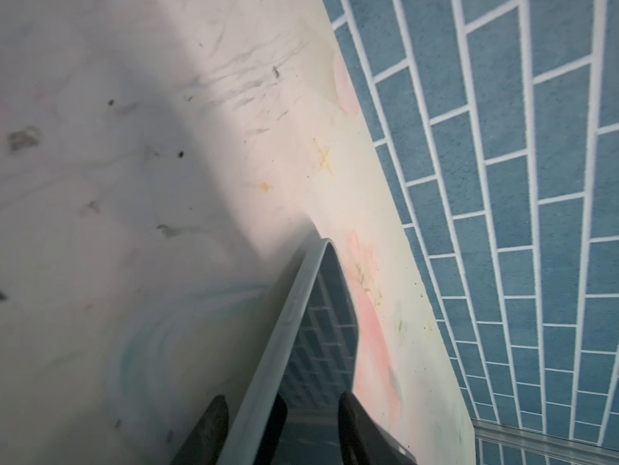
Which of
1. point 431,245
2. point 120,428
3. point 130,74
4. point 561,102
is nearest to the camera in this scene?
point 120,428

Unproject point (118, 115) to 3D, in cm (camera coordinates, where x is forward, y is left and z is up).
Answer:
(8.2, 6.3, 3.6)

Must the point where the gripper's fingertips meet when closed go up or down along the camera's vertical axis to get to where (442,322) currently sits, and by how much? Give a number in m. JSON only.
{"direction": "down", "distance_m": 0.103}

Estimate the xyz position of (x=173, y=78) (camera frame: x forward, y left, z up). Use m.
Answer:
(0.103, 0.055, 0.057)

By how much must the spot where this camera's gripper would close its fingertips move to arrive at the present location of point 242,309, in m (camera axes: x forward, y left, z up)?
(0.023, 0.020, 0.026)

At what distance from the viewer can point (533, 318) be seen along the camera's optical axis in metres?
0.427

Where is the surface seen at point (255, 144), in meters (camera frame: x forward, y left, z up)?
(0.138, 0.029, 0.042)

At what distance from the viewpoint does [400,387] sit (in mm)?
266

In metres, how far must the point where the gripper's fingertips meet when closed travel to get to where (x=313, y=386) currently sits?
0.054

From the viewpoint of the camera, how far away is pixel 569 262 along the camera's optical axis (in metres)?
0.355

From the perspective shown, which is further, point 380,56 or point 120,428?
point 380,56

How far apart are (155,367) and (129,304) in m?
0.021

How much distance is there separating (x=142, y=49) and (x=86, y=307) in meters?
0.087

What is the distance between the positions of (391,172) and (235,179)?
277 mm

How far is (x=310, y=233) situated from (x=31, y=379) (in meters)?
0.137

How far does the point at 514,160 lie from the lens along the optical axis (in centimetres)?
30.6

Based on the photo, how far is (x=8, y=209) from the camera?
5.7cm

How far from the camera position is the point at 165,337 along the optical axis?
82 mm

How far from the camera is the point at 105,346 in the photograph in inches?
2.65

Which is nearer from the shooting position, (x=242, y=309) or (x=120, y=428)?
(x=120, y=428)

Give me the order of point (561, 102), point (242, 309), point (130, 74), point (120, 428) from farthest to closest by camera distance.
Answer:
point (561, 102)
point (242, 309)
point (130, 74)
point (120, 428)

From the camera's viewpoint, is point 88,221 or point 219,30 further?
point 219,30

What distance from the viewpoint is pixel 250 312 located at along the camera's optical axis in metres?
0.115

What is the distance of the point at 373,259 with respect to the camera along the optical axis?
25.2 cm

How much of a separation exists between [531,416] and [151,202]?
840 millimetres

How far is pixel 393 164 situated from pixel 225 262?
29.3 centimetres

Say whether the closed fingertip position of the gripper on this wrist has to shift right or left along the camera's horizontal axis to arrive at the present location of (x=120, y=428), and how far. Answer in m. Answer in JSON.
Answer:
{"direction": "left", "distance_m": 0.044}
